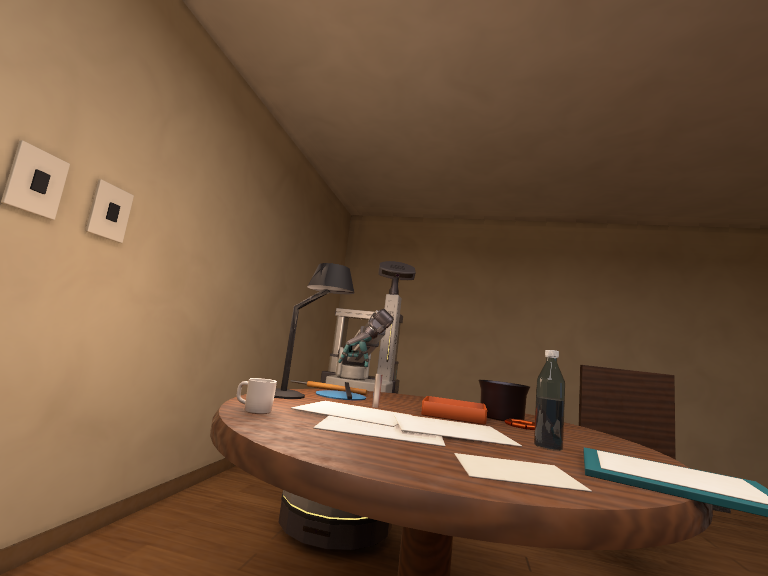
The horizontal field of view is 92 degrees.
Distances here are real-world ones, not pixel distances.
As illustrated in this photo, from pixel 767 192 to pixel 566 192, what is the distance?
1.59 m

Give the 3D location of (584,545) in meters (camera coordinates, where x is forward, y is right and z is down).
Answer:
(0.557, 0.301, 0.387)

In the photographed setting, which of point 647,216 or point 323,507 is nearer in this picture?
point 323,507

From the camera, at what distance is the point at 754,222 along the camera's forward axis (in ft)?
12.50

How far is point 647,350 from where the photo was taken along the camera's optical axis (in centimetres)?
394.2

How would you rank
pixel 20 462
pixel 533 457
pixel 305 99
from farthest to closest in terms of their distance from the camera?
1. pixel 305 99
2. pixel 20 462
3. pixel 533 457

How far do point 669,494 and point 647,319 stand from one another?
13.172 feet

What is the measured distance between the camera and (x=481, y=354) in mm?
4287

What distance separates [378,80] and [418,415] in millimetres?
2133

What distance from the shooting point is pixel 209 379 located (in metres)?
2.44

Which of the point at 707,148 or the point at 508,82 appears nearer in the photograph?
the point at 508,82

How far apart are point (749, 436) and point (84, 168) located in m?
5.60

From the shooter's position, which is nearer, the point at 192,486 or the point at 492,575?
the point at 492,575

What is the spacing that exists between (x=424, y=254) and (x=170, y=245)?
122.36 inches

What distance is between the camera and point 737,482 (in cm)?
78.7

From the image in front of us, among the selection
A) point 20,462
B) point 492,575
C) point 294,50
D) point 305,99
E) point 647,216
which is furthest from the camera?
point 647,216

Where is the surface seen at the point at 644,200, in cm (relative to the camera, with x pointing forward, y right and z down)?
(361.7, 253.8, -85.3)

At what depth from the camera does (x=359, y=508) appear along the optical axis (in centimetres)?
58.4

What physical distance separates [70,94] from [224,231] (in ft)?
3.54

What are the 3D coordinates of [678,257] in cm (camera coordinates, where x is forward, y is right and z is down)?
(404.5, 320.9, -33.2)

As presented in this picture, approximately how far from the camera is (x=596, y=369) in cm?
220.3

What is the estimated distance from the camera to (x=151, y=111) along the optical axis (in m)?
1.86

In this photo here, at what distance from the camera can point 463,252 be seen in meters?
4.55
